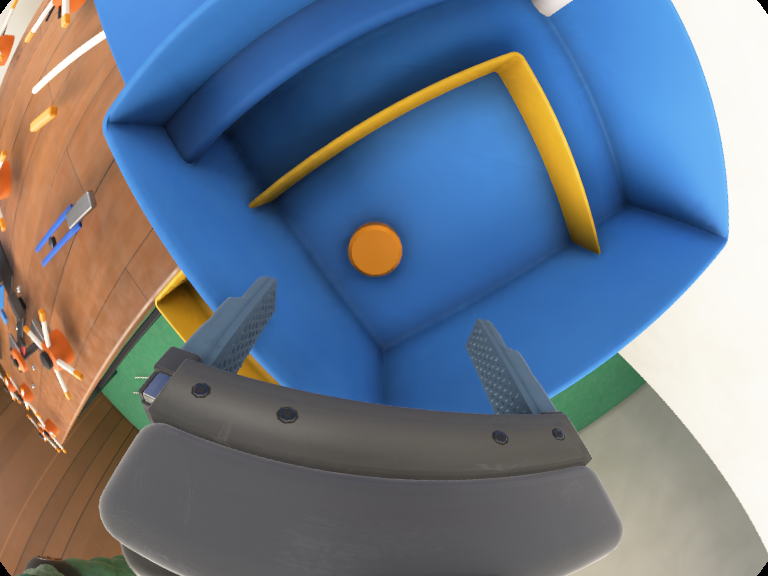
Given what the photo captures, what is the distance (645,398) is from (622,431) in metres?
0.366

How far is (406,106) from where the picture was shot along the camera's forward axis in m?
0.215

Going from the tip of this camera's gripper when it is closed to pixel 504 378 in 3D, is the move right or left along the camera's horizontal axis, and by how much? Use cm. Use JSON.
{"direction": "right", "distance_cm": 5.6}

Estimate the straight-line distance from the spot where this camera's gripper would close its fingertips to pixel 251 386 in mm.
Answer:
98

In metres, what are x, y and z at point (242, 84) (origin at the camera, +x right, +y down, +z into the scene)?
(-0.097, -0.139, 0.142)

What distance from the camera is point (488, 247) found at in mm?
310

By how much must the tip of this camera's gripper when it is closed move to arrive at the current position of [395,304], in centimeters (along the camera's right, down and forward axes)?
(1.7, 0.5, 18.4)

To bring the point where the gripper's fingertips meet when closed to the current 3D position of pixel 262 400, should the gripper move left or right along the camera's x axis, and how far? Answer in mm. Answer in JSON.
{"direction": "left", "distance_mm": 23}

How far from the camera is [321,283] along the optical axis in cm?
29.8

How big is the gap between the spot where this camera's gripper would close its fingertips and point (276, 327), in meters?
0.078

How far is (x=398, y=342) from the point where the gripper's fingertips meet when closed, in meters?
0.212

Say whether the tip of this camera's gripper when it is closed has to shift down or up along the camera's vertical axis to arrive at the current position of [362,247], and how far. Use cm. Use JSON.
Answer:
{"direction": "up", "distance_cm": 5.6}

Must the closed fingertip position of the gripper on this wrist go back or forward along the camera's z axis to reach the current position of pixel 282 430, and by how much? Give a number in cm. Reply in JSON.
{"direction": "back", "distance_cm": 10.2}

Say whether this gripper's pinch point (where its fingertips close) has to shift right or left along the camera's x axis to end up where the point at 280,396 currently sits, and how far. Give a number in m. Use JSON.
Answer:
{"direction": "left", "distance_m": 0.019}

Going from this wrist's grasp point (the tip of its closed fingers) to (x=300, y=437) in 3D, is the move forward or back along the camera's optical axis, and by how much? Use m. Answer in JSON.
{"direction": "back", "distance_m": 0.103}

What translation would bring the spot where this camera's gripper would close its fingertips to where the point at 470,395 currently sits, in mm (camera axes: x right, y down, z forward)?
(78, 77, 73)

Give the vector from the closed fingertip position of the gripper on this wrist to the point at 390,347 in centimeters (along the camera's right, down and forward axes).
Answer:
(1.2, 6.1, 20.5)

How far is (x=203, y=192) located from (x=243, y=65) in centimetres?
9.7

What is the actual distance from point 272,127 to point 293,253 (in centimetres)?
13.9

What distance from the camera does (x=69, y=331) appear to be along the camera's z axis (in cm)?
37.7
